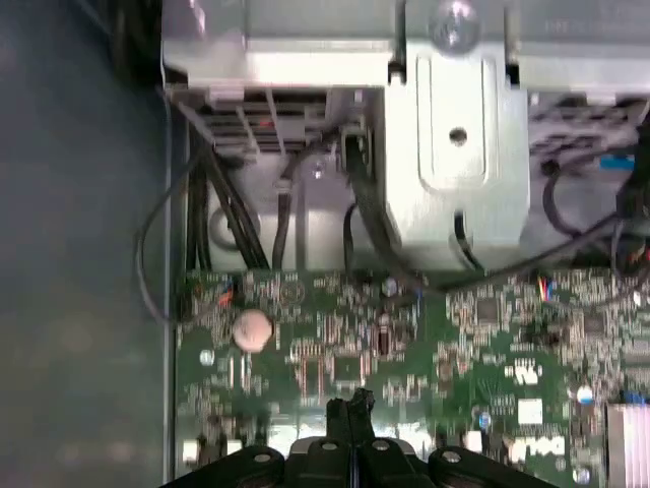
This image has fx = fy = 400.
**Question:** So how far away from us is the point at x=556, y=99 in this picture (cm)? Round it.
**Answer:** ~14 centimeters.

**Question:** Which sits in front relative to the camera, the point at x=429, y=323 or the point at x=110, y=73?
**Answer:** The point at x=110, y=73.

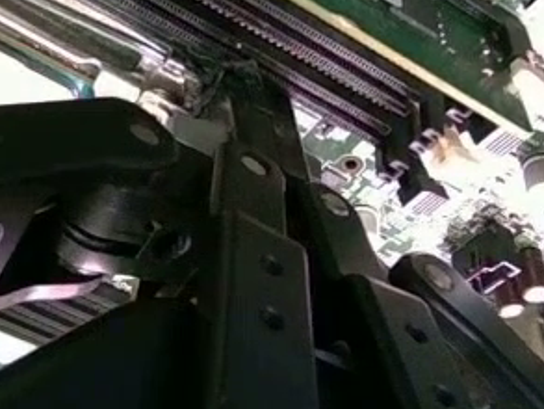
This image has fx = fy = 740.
**Question:** So how far away from us is the point at x=524, y=396 in this picture (cm)? Round it.
**Answer:** ~11 centimeters.

**Question:** Which sits in front relative to the camera, the point at x=342, y=367 or the point at x=474, y=229?
**Answer:** The point at x=342, y=367.

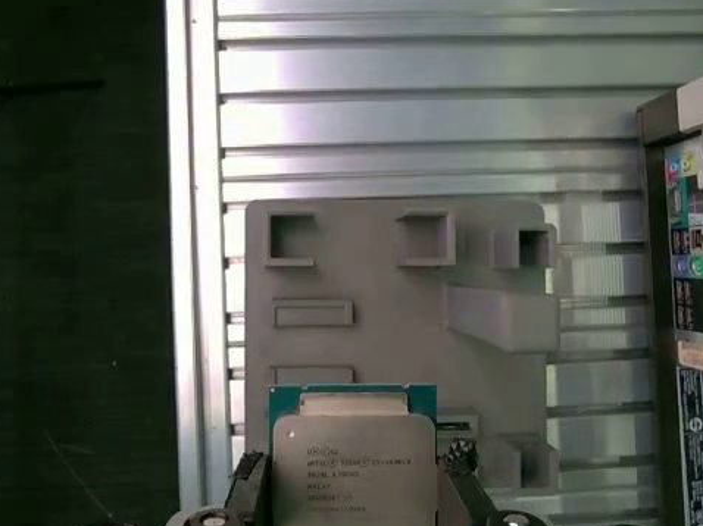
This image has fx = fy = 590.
**Question:** So how far away from us is the point at x=175, y=193 in this picture (cm)? Round it.
**Answer:** ~41 centimeters.

**Question:** Which sits in front relative to the camera, the point at x=437, y=362 or the point at x=50, y=66?
**Answer:** The point at x=437, y=362.

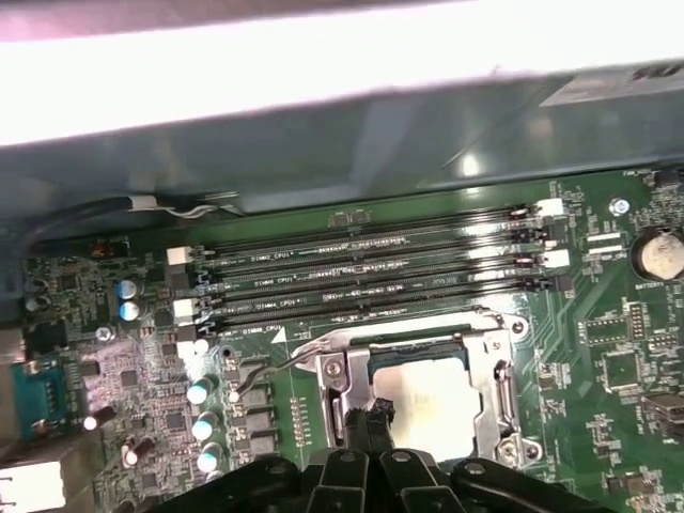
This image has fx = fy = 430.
**Question:** So how far away from us is the point at x=666, y=442 in this picture (cm)? Round it.
**Answer:** ~19 centimeters.

**Question:** Which sits in front relative to the camera, the point at x=364, y=269 or the point at x=388, y=141?
**Answer:** The point at x=388, y=141.

